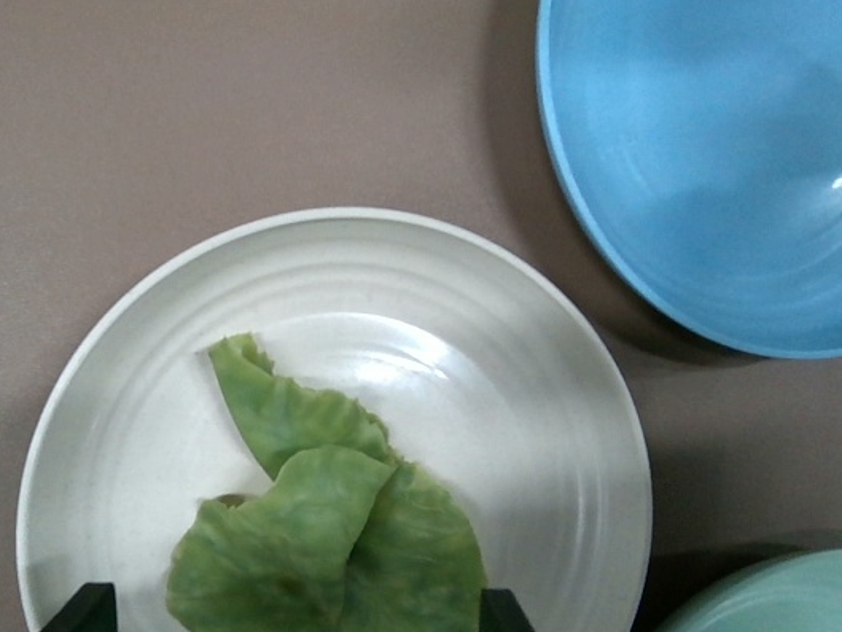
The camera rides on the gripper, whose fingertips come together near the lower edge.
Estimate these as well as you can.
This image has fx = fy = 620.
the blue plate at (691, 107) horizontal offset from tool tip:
right 13.7 cm
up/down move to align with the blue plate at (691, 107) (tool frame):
up 15.6 cm
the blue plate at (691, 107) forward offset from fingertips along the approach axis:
6.9 cm
